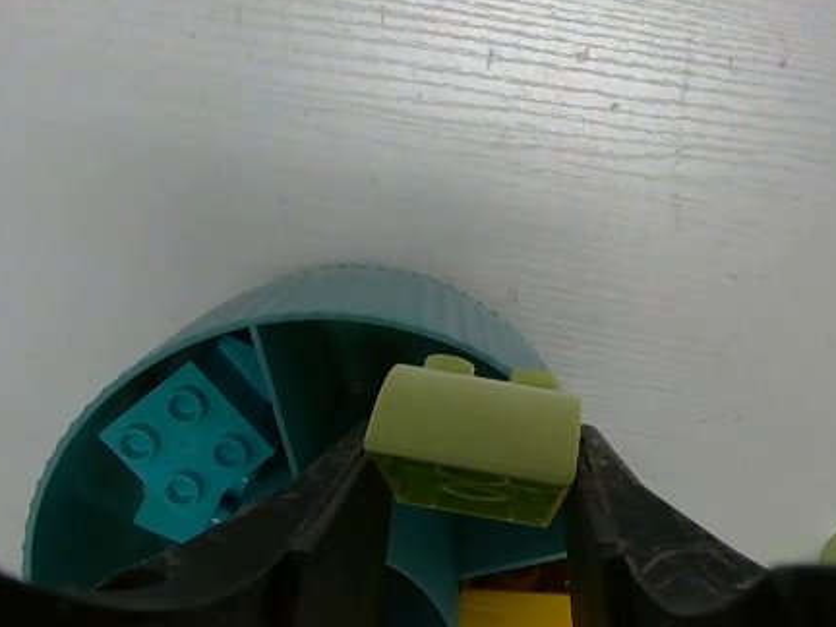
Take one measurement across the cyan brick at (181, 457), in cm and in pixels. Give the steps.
Physical size ~ 3.4 cm
Edges: (137, 401), (220, 506)
Size in the image = sqrt((220 - 137)**2 + (506 - 401)**2) = 134 px
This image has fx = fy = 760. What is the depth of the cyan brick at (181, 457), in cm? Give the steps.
Distance from the camera = focal length * physical size / size in the image = 760 * 3.4 / 134 = 19.3 cm
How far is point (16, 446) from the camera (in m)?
0.27
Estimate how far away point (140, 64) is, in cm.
23.8
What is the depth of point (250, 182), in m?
0.25
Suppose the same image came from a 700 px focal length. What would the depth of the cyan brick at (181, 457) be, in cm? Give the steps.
Distance from the camera = focal length * physical size / size in the image = 700 * 3.4 / 134 = 17.8 cm
